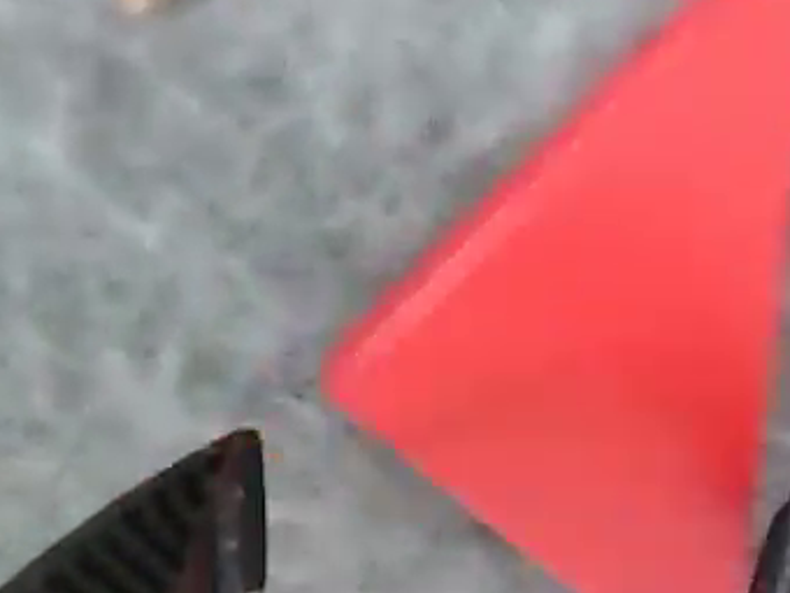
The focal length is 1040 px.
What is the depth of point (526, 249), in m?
0.109
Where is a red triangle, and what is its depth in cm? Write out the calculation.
Pixel: (570, 363)
Edge pixels: (426, 256), (778, 302)
Size in the image = sqrt((778 - 426)^2 + (302 - 256)^2) = 355 px
True size ≈ 3.7 cm
Distance = focal length * true size / size in the image = 1040 * 3.7 / 355 = 10.8 cm
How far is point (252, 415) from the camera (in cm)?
13.1
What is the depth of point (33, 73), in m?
0.114
